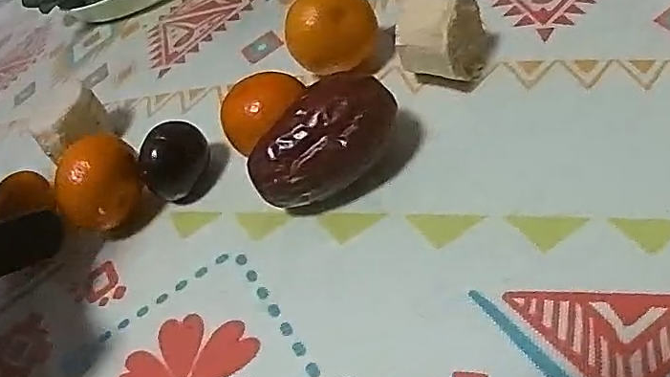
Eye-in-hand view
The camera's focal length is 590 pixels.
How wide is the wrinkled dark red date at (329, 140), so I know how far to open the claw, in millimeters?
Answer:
30mm
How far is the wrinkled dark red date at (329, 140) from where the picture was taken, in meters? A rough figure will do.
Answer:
0.17m
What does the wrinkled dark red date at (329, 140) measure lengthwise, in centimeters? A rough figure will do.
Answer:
5cm
